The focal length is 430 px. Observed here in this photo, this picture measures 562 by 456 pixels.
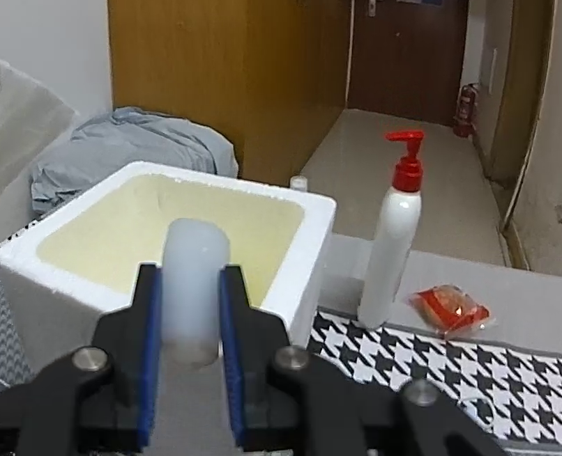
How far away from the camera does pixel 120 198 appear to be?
317mm

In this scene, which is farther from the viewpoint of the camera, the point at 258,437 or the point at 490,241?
the point at 490,241

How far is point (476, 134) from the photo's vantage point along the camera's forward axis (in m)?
3.169

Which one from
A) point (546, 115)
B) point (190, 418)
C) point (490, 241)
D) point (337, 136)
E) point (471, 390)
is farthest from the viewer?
point (337, 136)

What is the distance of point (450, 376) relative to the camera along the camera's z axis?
37.9 cm

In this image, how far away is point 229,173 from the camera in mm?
1493

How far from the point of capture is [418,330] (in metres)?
0.433

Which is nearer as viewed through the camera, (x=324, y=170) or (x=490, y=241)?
(x=490, y=241)

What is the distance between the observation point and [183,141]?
1403 millimetres

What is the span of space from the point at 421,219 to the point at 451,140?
1467mm

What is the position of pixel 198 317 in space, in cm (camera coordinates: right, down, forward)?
(-2.3, 2.6, 11.9)

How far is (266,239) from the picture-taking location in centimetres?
33.6

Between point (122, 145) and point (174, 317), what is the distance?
1.387 metres

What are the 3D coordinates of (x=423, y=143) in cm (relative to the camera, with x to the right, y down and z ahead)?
(114.4, -62.0, 320.4)

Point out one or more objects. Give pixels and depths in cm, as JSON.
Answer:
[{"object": "white foam tube", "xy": [195, 278], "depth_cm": 12.5}]

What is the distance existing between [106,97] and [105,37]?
0.248 meters

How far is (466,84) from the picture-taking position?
339.5cm

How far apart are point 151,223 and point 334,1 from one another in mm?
2772
